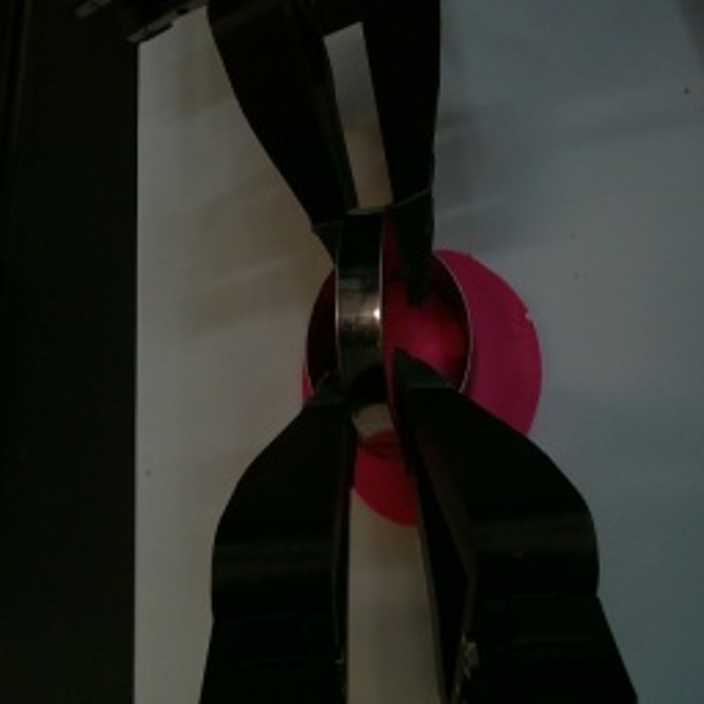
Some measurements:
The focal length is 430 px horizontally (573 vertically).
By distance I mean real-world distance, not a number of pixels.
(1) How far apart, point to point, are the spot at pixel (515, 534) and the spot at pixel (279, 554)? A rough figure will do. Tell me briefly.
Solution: It's about 4 centimetres.
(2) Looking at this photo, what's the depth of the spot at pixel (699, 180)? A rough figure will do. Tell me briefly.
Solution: That's 15 centimetres.
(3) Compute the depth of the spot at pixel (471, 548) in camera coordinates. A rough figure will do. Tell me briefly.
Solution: Around 7 centimetres.
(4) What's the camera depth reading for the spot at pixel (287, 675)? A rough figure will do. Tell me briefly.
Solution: 6 centimetres or so.
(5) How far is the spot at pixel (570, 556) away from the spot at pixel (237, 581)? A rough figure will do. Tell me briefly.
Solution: They're about 5 centimetres apart.
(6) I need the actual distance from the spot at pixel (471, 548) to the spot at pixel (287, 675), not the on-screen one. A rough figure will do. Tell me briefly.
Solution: Best guess: 3 centimetres.
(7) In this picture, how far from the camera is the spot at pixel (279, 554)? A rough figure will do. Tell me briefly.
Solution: Roughly 7 centimetres.
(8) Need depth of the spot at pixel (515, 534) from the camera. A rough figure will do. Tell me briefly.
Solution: Roughly 7 centimetres.
